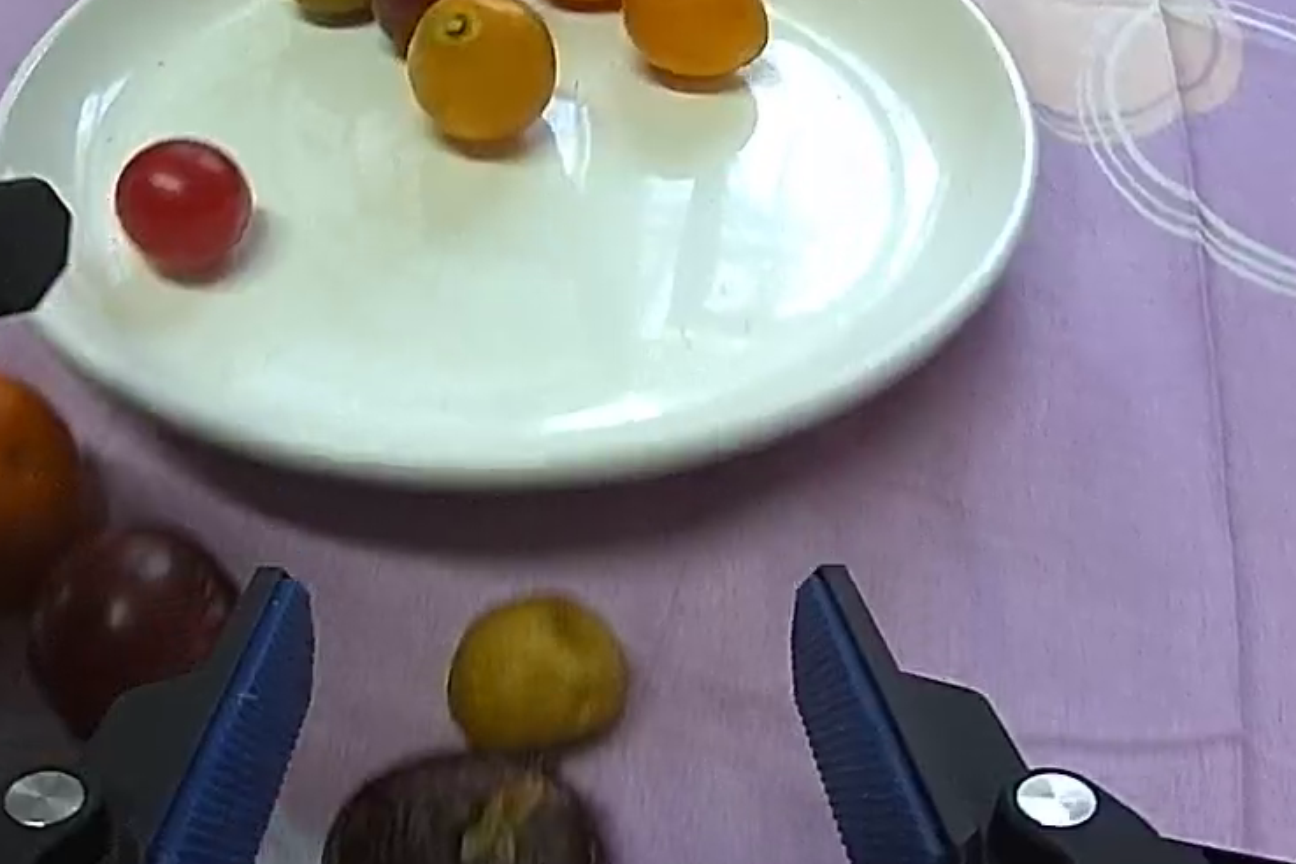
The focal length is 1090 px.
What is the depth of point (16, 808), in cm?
7.2
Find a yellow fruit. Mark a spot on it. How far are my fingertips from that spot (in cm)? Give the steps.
Where the fingertips would meet: pixel (565, 614), depth ≈ 12.9 cm
Yellow fruit: pixel (540, 676), depth ≈ 15.8 cm
Ahead = object depth - fingertip depth = 15.8 - 12.9 = 2.9 cm
Right of the fingertips ≈ -0.4 cm
Down from the fingertips ≈ 1.8 cm
Total distance = sqrt(ahead^2 + right^2 + down^2) = sqrt(2.9^2 + (-0.4)^2 + 1.8^2) = 3.4 cm
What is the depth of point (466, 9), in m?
0.253
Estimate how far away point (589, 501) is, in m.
0.203
